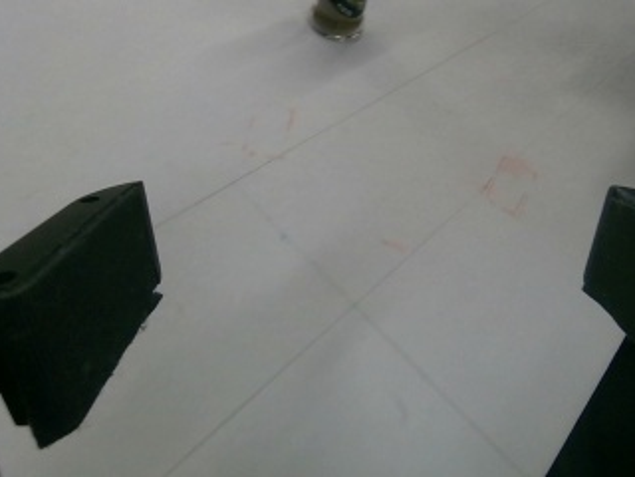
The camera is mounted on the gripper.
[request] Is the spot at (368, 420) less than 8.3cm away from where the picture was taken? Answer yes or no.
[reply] No.
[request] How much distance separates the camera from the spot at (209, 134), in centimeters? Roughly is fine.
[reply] About 25cm.
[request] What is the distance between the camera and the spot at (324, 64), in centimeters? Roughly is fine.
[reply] About 30cm.
